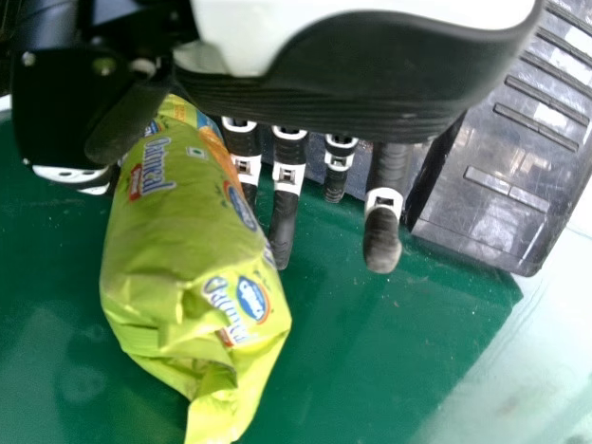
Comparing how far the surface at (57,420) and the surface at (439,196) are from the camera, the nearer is the surface at (57,420).
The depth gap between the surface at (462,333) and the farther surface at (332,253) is 3.3 cm.
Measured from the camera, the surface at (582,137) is 16.0 cm away.
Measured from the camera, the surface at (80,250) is 12.7 cm away.
